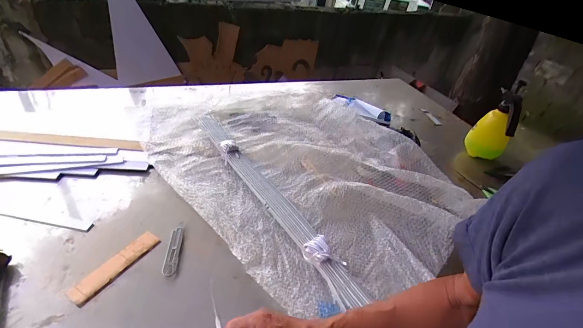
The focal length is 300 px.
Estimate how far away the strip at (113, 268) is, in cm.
66.3
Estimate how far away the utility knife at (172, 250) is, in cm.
71.7
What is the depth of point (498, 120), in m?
1.03
